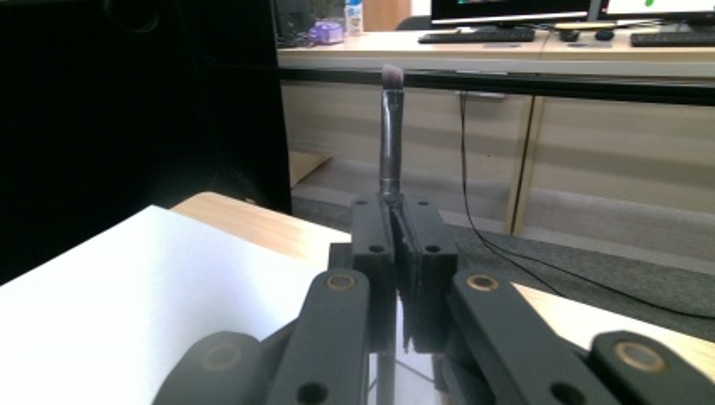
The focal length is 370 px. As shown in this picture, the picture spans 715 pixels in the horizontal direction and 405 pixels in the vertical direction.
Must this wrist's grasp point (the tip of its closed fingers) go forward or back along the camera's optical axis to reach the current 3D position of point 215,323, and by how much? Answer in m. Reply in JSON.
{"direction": "forward", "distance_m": 0.278}

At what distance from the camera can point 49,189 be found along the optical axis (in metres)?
1.007

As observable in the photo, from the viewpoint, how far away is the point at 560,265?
1.384m

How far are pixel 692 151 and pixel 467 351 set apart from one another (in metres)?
1.446

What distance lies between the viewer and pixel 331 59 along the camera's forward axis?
143.9 centimetres

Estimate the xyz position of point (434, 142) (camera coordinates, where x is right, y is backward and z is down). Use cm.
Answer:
(31.8, -148.8, -24.4)

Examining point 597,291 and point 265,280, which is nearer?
point 265,280

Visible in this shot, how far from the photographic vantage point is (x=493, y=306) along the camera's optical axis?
64 millimetres

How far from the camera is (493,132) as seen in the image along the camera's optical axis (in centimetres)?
135.4

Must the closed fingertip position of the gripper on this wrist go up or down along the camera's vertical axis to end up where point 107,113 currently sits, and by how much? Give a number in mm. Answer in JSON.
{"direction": "up", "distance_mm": 278}

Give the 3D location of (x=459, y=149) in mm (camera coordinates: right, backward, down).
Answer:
(410, -1446, -211)

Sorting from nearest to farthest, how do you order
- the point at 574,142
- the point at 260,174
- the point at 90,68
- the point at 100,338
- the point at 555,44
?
the point at 100,338, the point at 90,68, the point at 555,44, the point at 574,142, the point at 260,174

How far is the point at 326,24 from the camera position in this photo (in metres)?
1.742

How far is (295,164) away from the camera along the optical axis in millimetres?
2072

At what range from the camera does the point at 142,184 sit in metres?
1.246

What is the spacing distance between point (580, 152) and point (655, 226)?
52.8 centimetres

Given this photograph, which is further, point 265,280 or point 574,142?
point 574,142

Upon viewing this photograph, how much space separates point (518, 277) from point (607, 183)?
1.471 ft

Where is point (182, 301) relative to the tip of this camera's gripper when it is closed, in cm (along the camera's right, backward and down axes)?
(-21.0, -31.0, 10.6)

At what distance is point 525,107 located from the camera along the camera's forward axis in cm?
126.1

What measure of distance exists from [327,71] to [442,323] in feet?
3.732

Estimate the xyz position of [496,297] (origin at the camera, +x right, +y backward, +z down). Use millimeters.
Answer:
(25, -66, 17)

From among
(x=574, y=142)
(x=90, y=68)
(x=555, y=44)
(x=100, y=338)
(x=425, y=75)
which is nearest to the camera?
(x=100, y=338)

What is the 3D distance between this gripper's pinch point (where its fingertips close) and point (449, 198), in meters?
1.635

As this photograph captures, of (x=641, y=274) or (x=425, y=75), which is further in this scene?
(x=641, y=274)

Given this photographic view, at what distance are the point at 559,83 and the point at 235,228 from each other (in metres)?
0.774

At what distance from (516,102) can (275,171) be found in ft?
3.040
